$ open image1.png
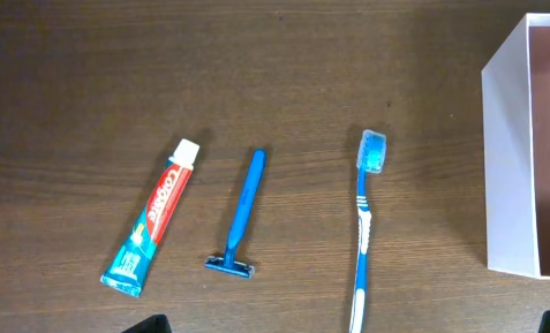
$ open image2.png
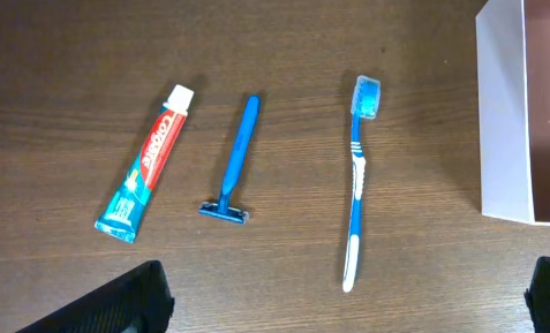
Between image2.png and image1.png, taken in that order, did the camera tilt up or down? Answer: up
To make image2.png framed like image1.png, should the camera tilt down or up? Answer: up
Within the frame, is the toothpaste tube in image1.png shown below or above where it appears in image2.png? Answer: below
